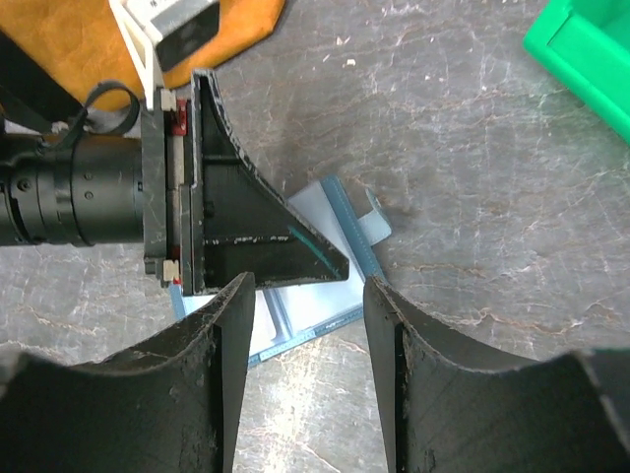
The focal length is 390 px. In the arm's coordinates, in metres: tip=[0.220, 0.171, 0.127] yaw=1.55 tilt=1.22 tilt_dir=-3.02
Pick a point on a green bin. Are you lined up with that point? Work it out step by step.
Green bin: at (578, 38)
Going straight down, the gripper lands at: (370, 315)
Error right in the picture ≈ 0.134 m
Error up in the picture ≈ 0.139 m
Picture right, in the arm's axes = (cos(yaw), sin(yaw)) = (cos(1.55), sin(1.55)) = (0.021, 1.000)
Picture up, in the arm's axes = (-sin(yaw), cos(yaw)) = (-1.000, 0.021)
Move = error right × picture right + error up × picture up = 0.134 × (0.021, 1.000) + 0.139 × (-1.000, 0.021) = (-0.136, 0.137) m
New position = tip + move = (0.220, 0.171) + (-0.136, 0.137) = (0.084, 0.308) m
Distance to move = √((-0.136)² + 0.137²) = 0.193 m
Lined up (within 0.02 m)? 0.193 ≥ 0.02, so no
